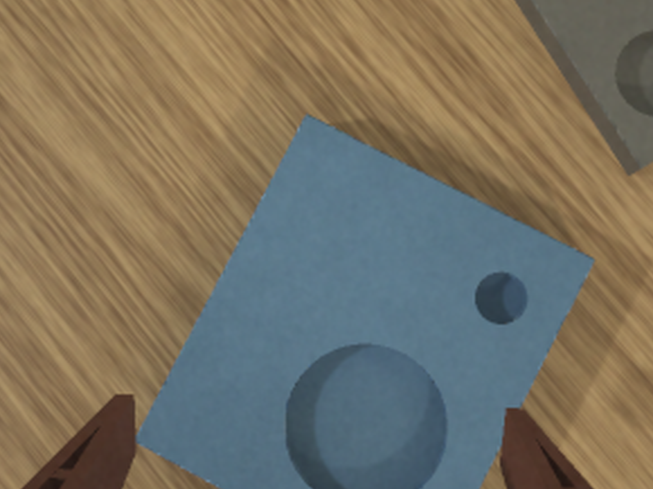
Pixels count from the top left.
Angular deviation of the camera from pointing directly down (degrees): 6
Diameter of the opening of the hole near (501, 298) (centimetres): 1.3
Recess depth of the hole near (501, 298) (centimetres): 0.6
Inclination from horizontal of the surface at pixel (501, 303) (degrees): 0
